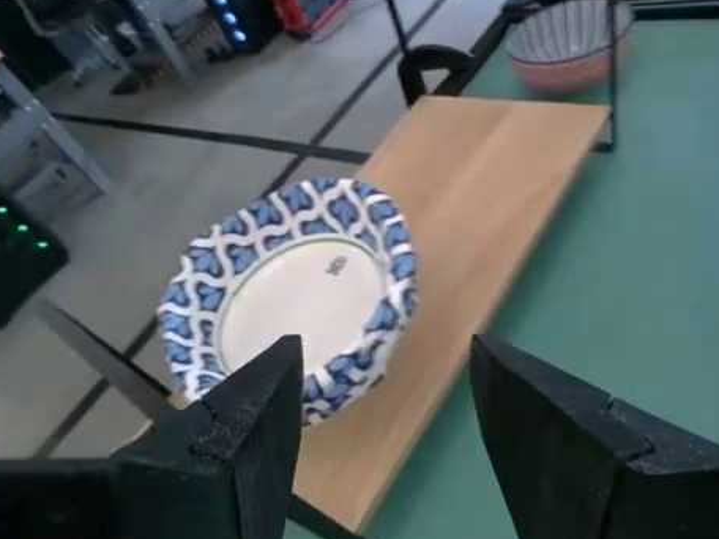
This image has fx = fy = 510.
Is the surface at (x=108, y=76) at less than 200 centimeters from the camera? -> no
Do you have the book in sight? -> no
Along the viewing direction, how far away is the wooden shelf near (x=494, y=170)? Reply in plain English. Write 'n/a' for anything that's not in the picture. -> The camera sees the wooden shelf near (x=494, y=170) at a depth of 45.4 centimeters.
